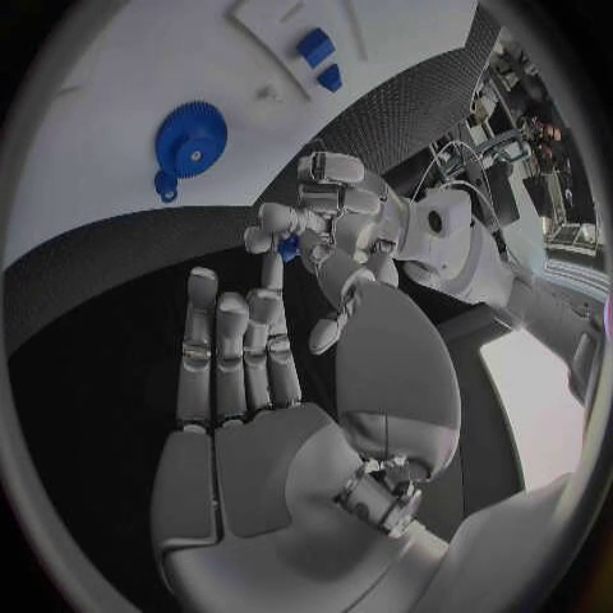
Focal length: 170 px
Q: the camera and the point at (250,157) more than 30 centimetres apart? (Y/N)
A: N.
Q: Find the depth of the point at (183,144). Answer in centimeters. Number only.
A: 8.8
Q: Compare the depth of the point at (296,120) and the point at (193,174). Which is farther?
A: point at (296,120)
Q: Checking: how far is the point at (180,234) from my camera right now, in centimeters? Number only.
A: 21.3
